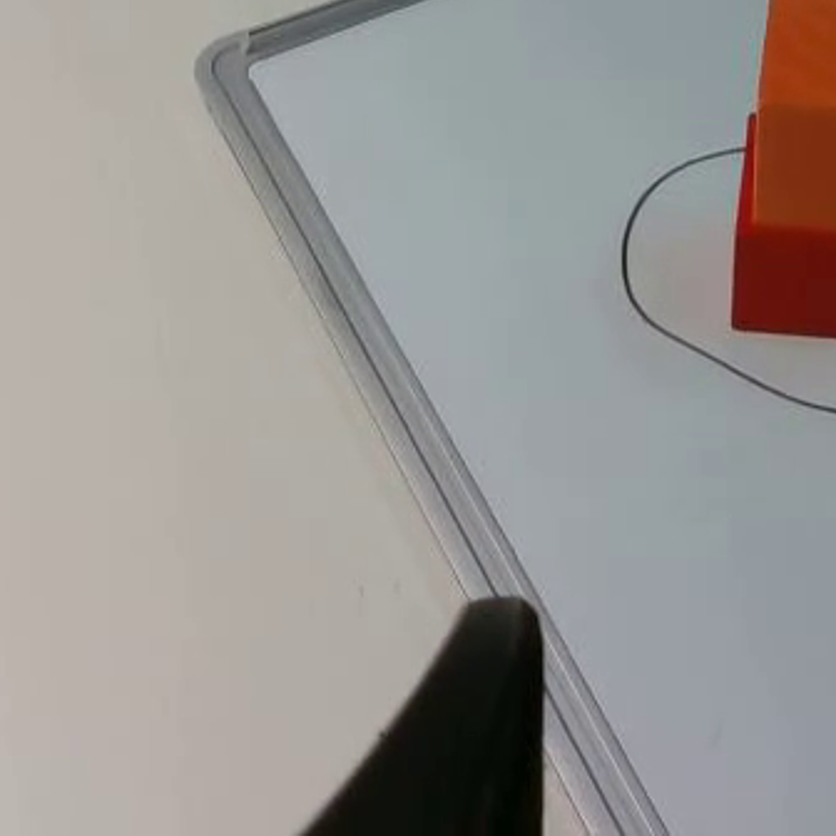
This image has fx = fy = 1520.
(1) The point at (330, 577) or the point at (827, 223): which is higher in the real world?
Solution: The point at (827, 223).
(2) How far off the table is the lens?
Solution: 381 mm.
